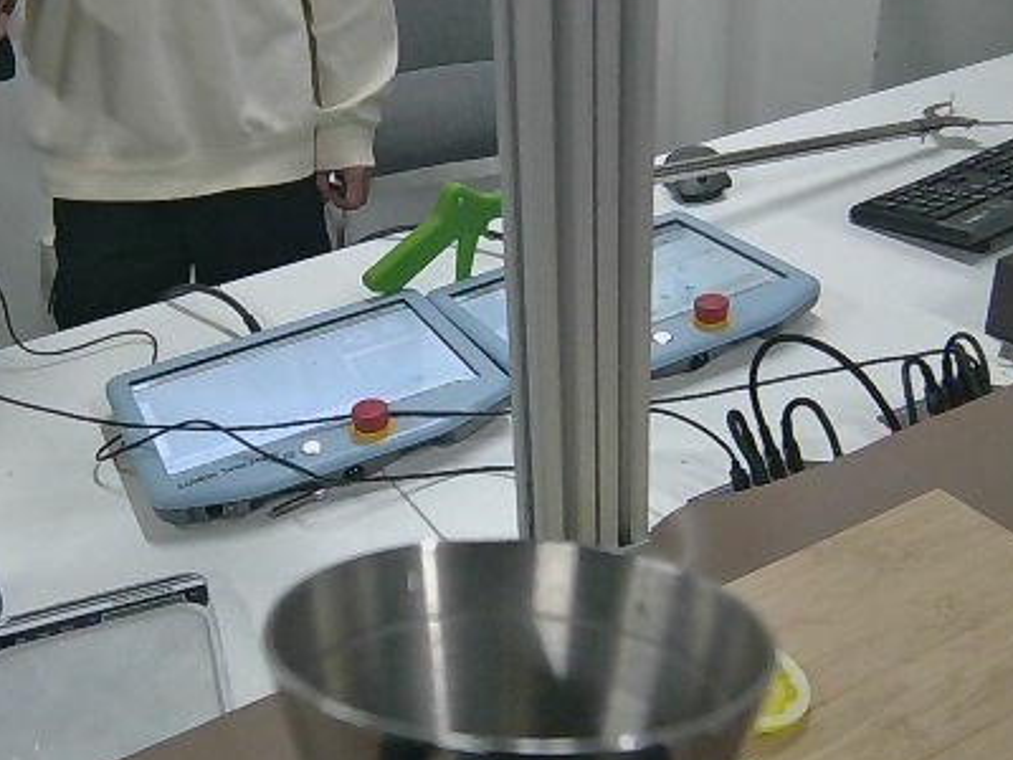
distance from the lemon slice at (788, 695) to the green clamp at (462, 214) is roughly 64.8 centimetres
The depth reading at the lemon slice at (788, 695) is 50.9 centimetres.
